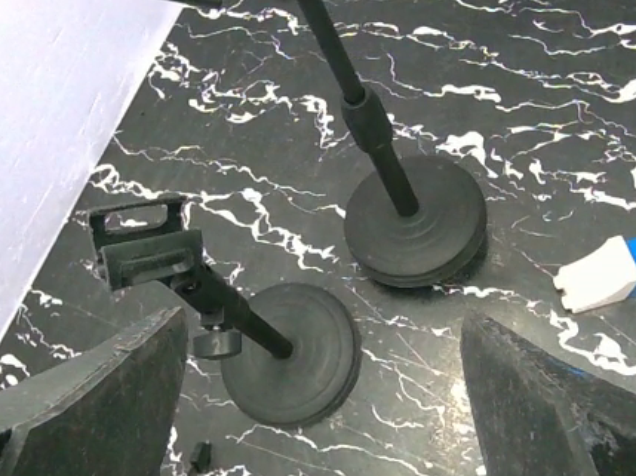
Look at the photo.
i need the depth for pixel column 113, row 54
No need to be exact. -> 596 millimeters
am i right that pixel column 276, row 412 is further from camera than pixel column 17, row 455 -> yes
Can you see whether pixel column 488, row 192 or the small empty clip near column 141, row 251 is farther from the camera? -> pixel column 488, row 192
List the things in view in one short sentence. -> There are two black round-base stands, a white and blue object, a small black piece, and two gripper fingers over a black marble-patterned surface beside a pale surface.
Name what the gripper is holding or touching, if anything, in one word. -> Nothing
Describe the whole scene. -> Two black stands with round bases stand on a black marble-patterned surface with white veins, and the nearer one has an empty clamp-like holder at its top. A white and blue object is partly visible at the right edge, and a pale surface fills the upper left corner. Two dark gripper fingers reach in from the bottom corners.
